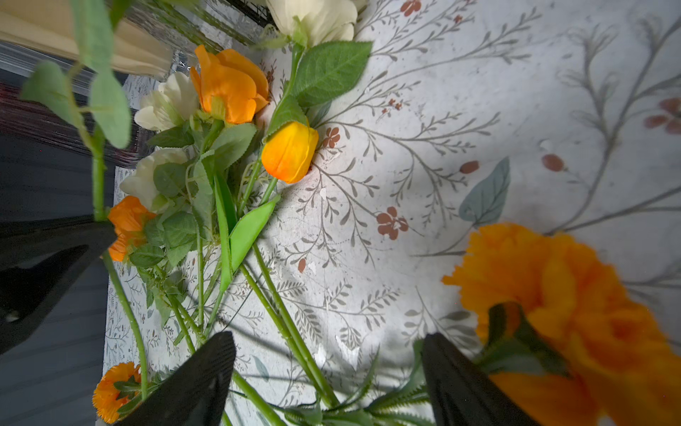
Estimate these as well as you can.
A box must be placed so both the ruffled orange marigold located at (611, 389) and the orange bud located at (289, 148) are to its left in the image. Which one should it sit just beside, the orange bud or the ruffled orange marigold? the ruffled orange marigold
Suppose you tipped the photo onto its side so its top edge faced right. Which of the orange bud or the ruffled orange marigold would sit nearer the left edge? the ruffled orange marigold
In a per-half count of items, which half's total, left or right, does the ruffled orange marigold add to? right
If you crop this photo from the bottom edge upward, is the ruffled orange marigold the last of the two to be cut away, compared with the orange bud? no
